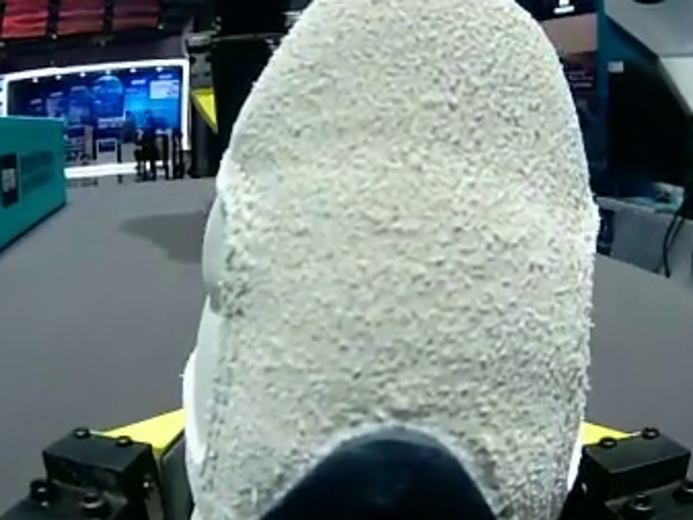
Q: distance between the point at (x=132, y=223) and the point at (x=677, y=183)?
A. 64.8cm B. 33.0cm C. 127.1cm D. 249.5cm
C

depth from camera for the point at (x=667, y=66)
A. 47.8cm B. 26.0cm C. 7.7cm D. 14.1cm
A

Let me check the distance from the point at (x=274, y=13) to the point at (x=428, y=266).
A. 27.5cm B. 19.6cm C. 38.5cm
C

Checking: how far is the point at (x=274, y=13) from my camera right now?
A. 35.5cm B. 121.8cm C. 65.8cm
A

